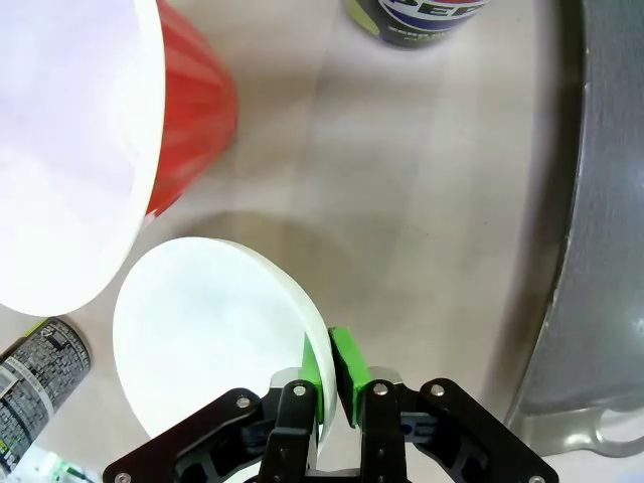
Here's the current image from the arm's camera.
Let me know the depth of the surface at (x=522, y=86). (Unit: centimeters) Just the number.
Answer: 13.8
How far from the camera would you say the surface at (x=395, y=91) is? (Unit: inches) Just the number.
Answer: 5.7
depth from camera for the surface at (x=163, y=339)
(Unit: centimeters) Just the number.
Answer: 15.8
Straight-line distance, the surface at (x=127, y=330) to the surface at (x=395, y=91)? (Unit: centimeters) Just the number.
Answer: 16.1
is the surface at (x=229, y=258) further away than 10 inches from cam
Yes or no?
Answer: No.
